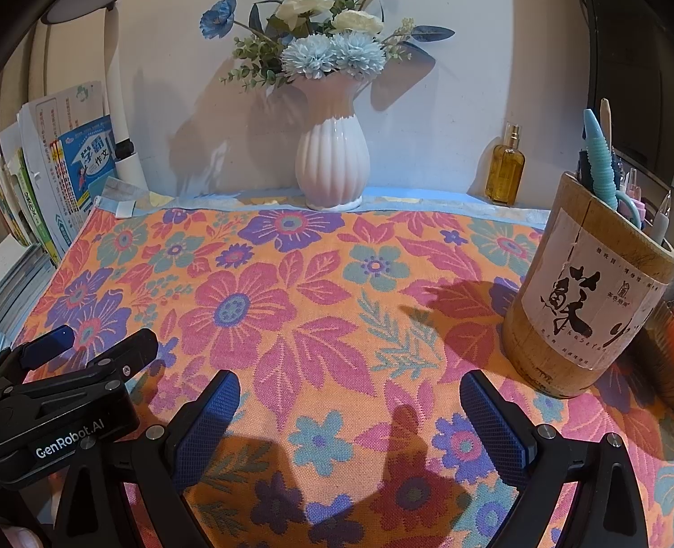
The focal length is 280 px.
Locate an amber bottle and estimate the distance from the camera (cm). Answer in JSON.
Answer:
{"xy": [505, 169], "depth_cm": 35.3}

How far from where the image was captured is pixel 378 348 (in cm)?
17.5

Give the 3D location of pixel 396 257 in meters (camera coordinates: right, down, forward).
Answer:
(0.055, -0.015, 0.254)

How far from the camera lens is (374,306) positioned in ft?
0.673

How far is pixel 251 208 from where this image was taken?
0.358 meters

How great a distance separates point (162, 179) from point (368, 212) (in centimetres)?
40.2

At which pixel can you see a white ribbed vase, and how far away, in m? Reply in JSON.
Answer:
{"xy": [333, 165], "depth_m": 0.295}

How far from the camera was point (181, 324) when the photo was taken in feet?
0.638

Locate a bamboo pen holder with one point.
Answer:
(587,300)

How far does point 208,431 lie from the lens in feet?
0.253

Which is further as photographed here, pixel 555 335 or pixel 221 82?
pixel 221 82

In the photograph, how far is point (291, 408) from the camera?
5.62 inches

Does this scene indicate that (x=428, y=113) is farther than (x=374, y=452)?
Yes

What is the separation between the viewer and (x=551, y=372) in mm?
125

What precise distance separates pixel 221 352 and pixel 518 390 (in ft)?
0.655

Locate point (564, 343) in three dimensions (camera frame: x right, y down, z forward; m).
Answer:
(0.129, 0.037, 0.114)

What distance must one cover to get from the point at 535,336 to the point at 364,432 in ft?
0.383

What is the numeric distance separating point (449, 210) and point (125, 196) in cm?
50.0

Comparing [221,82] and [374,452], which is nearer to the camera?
[374,452]

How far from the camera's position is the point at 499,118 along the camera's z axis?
12.94 inches
